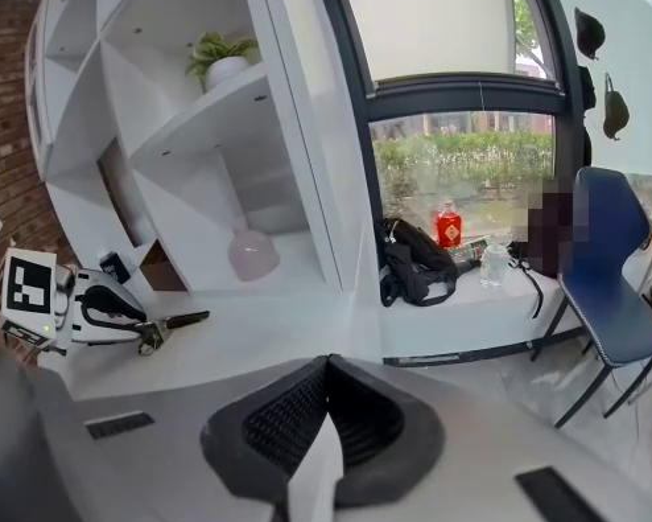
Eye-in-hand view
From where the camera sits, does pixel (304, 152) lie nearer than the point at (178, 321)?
yes
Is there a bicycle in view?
No, there's no bicycle in view.
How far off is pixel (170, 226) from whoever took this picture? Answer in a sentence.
Pixel (170, 226) sits about 28.2 centimetres away.
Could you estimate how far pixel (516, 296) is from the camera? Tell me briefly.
Roughly 51.9 centimetres from the viewpoint.
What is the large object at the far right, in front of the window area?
A dark blue chair.
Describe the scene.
A gripper's dark textured fingers are at the bottom, facing a white shelving unit with a potted plant and a pinkish, translucent object on it. To the right, a window looks out on a hedge, with a black bag, a red container and other items on the white ledge below. A blue chair stands at the right, and dark caps hang on the wall above it.
